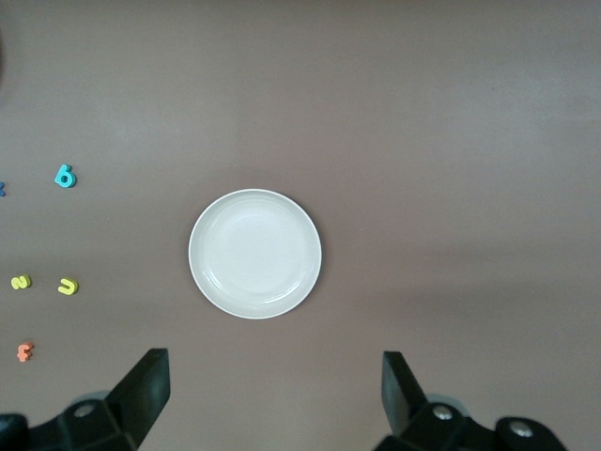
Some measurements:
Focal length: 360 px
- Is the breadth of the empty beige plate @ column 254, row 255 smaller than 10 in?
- yes
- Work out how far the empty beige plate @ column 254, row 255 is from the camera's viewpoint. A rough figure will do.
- 56 cm
